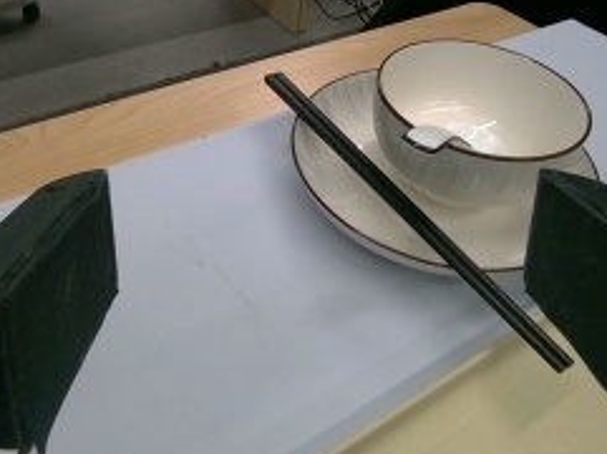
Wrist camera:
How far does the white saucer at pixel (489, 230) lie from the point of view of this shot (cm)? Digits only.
30.8
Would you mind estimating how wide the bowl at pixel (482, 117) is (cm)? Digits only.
11.2
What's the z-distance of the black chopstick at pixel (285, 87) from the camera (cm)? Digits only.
34.9
